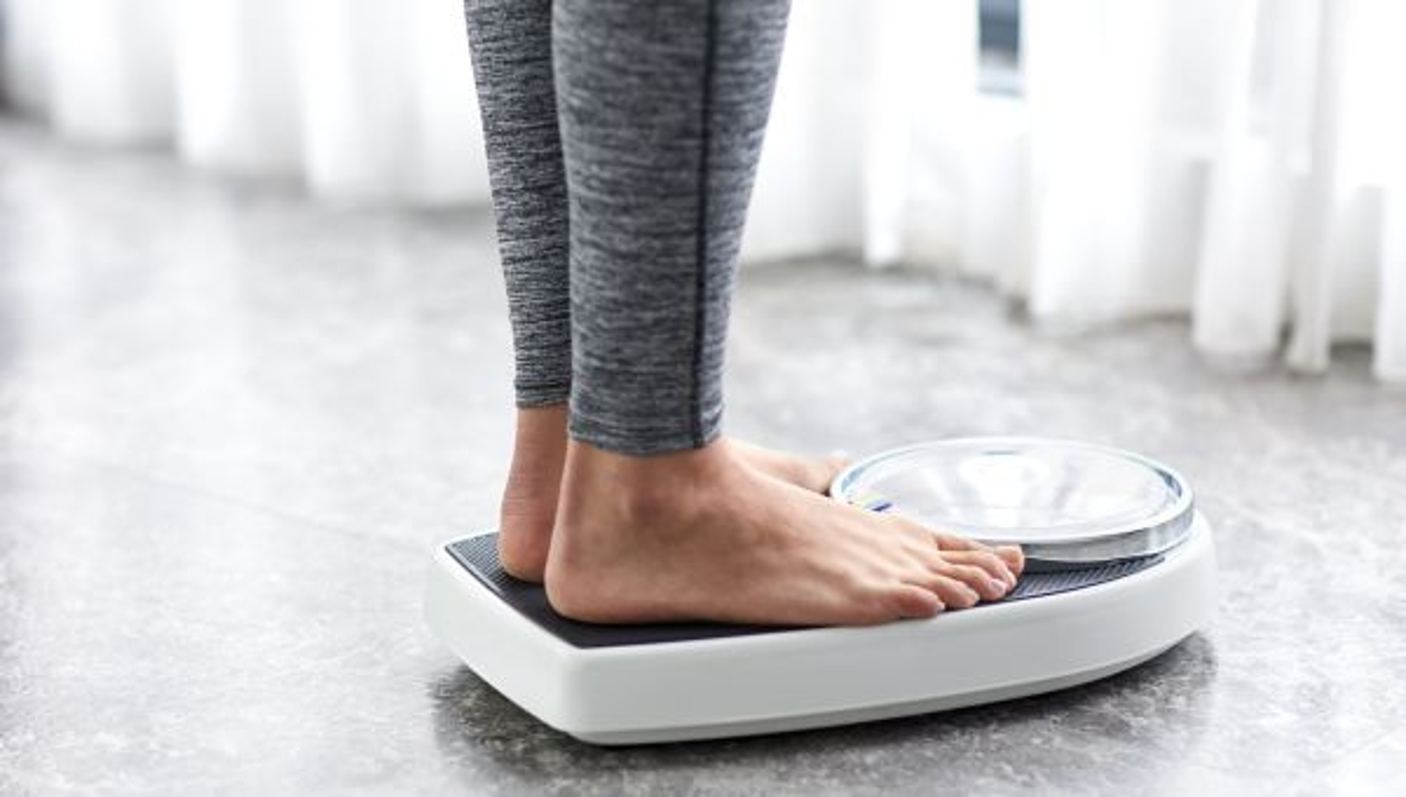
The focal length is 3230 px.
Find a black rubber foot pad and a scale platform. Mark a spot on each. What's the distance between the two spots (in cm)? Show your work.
Black rubber foot pad: at (678, 634), depth ≈ 164.9 cm
Scale platform: at (849, 664), depth ≈ 165.5 cm
Difference across the image ≈ 8.9 cm
Depth difference = 165.5 - 164.9 = 0.6 cm
Distance = √(difference across the image² + depth difference²) = √(8.9² + 0.6²) = 8.9 cm
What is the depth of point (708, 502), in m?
1.65
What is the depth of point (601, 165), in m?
1.58
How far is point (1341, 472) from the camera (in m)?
2.08
